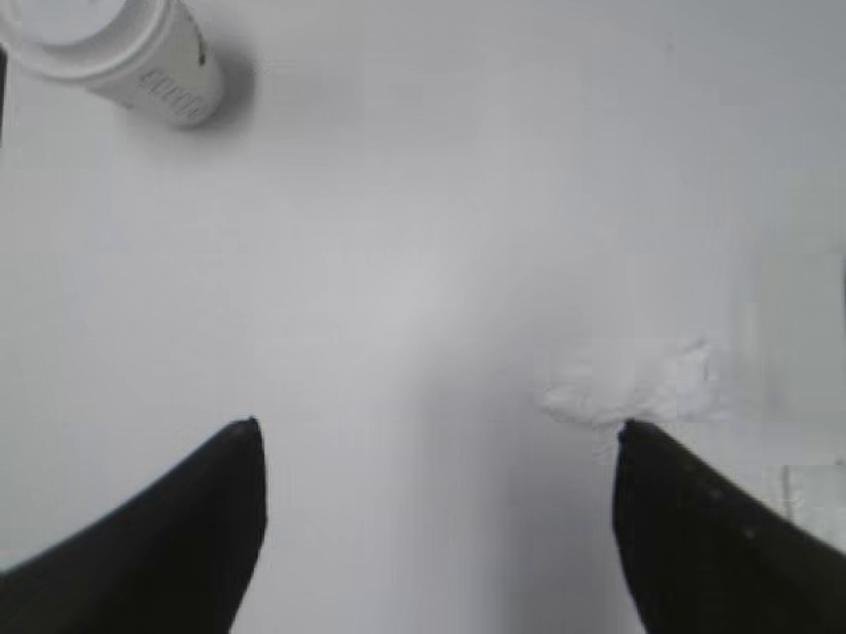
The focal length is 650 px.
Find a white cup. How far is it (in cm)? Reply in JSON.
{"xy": [131, 53], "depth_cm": 29.3}
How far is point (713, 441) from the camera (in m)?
0.370
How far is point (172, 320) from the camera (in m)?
0.395
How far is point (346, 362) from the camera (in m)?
0.385
